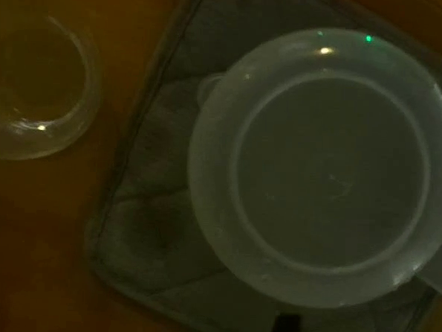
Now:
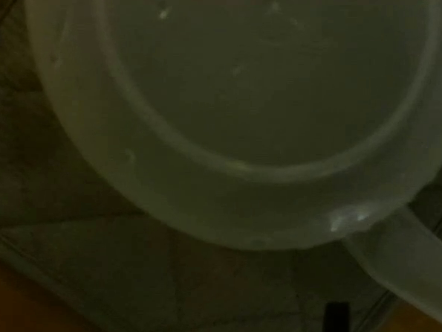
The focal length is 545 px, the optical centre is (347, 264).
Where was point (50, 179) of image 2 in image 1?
[182, 253]
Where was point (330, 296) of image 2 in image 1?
[391, 295]
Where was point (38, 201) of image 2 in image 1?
[177, 270]
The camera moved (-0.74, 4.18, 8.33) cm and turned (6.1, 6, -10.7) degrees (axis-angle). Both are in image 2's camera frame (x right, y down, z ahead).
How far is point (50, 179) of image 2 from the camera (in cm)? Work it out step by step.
Same point in image 1: (182, 253)
Lens distortion: small
Without the rotation = (182, 253) rotated by (-6.1, -6, 10.7) degrees = (117, 274)
Parallax in y = 274 - 179 = 95 px
Pixels from centre = 274 - 264 = 10 px
Depth = (focal length * move down - pixels from centre * move ahead) / parallax = (545 * 4.18 - 10 * 8.33) / 95 = (2278.1 - 83.3) / 95 = 2194.8 / 95 = 23.1 cm
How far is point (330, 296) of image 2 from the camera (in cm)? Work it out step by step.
Same point in image 1: (391, 295)
Lens distortion: small
Without the rotation = (391, 295) rotated by (-6.1, -6, 10.7) degrees = (322, 356)
Parallax in y = 356 - 296 = 60 px
Pixels from centre = 356 - 264 = 92 px
Depth = (focal length * move down - pixels from centre * move ahead) / parallax = (545 * 4.18 - 92 * 8.33) / 60 = (2278.1 - 766.36) / 60 = 1511.74 / 60 = 25.2 cm
